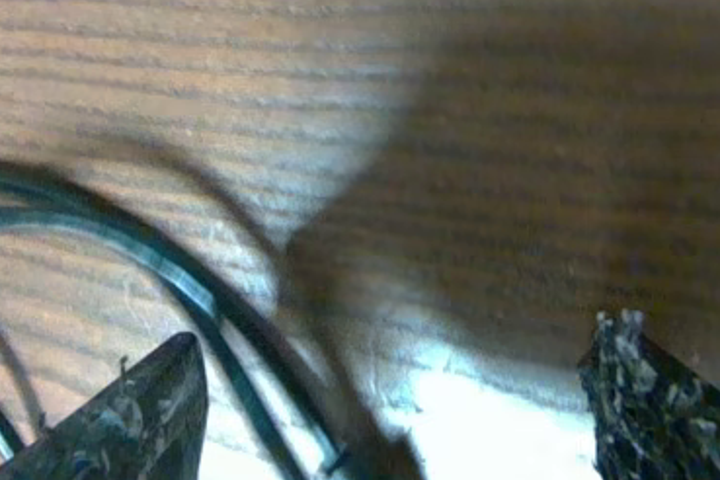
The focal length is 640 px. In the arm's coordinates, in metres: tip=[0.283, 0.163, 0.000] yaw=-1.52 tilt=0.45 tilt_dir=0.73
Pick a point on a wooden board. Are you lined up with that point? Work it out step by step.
Wooden board: pixel (516, 75)
Where the gripper would land: (404, 367)
Error right in the picture ≈ 0.017 m
Error up in the picture ≈ 0.048 m
Picture right, in the arm's axes = (cos(yaw), sin(yaw)) = (cos(-1.52), sin(-1.52)) = (0.051, -0.999)
Picture up, in the arm's axes = (-sin(yaw), cos(yaw)) = (0.999, 0.051)
Move = error right · picture right + error up · picture up = 0.017 · (0.051, -0.999) + 0.048 · (0.999, 0.051) = (0.049, -0.015) m
Goal = tip + move = (0.283, 0.163) + (0.049, -0.015) = (0.332, 0.148) m
Distance to move = √(0.049² + (-0.015)²) = 0.051 m
Lined up (within 0.02 m)? 0.051 ≥ 0.02, so no
